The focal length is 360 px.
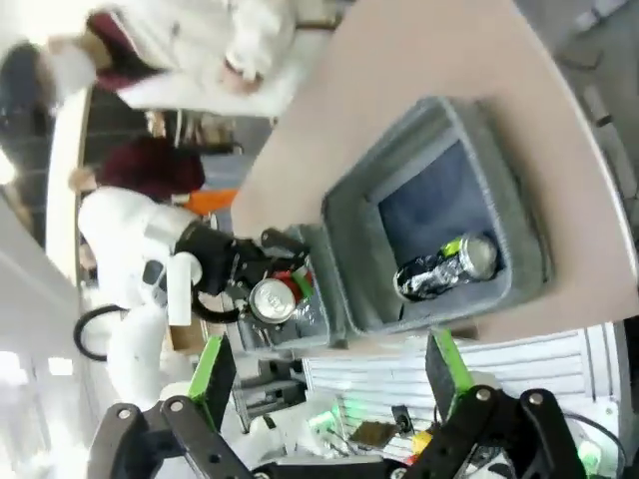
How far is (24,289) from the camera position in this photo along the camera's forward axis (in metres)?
2.75

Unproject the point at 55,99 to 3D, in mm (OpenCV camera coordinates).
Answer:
(-579, -325, 590)

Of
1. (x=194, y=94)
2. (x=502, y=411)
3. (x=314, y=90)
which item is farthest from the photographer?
(x=194, y=94)

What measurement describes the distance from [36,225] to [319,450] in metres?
5.89

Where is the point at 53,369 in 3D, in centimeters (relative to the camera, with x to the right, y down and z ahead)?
(-299.9, 137.8, 311.0)

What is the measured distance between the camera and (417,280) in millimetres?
430

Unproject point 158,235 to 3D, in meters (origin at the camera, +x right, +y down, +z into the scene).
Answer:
(-0.199, -0.016, 0.416)

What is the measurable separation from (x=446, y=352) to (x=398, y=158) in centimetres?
39.3

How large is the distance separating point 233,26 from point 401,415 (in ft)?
3.16

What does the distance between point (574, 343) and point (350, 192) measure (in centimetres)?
41.0

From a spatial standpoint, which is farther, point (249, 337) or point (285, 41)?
point (249, 337)

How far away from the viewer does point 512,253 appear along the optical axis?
0.925ft

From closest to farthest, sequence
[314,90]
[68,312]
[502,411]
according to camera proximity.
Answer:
1. [502,411]
2. [314,90]
3. [68,312]

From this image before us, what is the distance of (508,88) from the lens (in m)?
0.33

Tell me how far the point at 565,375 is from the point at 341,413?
0.73 m

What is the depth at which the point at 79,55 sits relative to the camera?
58.8 centimetres

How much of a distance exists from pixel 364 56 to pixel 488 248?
390mm

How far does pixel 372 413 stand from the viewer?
2.882ft

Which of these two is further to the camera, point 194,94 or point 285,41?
point 194,94

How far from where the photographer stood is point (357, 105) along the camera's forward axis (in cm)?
58.5

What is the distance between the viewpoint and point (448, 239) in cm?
43.8

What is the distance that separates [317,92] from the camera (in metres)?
0.70
